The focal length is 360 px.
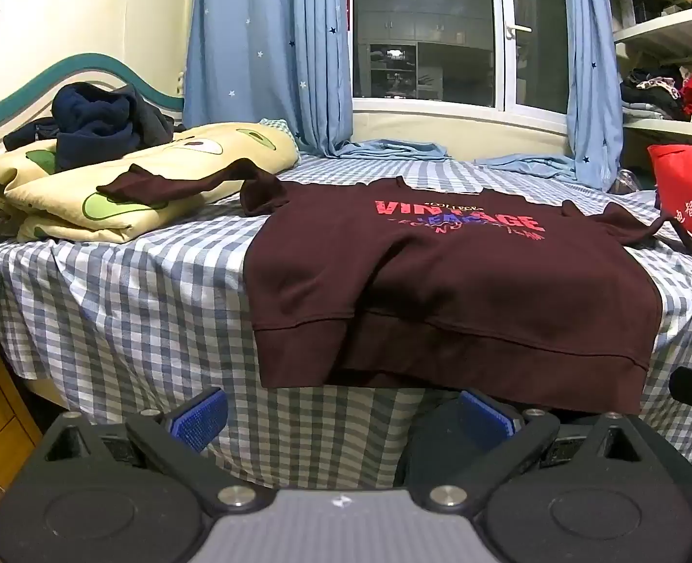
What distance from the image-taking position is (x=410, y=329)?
38.9 centimetres

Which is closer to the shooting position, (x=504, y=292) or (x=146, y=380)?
(x=504, y=292)

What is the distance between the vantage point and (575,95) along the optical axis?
132.1cm

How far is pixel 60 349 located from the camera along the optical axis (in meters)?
0.491

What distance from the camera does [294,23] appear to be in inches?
57.39

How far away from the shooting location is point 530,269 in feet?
1.184

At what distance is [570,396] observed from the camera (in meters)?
0.332

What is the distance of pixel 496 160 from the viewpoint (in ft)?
5.217

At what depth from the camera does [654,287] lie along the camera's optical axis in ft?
1.125

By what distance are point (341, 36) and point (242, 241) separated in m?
1.489

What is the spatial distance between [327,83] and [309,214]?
1284 millimetres

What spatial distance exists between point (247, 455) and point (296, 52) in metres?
1.688

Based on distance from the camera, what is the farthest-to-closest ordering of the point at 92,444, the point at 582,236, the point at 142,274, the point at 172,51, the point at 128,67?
1. the point at 172,51
2. the point at 128,67
3. the point at 582,236
4. the point at 142,274
5. the point at 92,444

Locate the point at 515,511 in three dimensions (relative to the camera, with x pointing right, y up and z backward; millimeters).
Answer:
(30, -40, -49)

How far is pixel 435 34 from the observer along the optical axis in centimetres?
159.6

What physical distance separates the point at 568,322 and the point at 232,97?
6.211 ft

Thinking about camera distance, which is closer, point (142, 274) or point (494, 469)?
point (494, 469)

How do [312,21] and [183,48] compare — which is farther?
[183,48]

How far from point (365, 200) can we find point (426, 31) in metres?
1.610

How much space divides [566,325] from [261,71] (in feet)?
5.972

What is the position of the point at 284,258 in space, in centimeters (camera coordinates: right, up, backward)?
(-6.8, 2.5, -39.4)

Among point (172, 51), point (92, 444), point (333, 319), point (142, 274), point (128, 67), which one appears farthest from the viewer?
point (172, 51)

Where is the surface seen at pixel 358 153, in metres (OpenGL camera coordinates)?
(0.059, 0.597, -1.617)
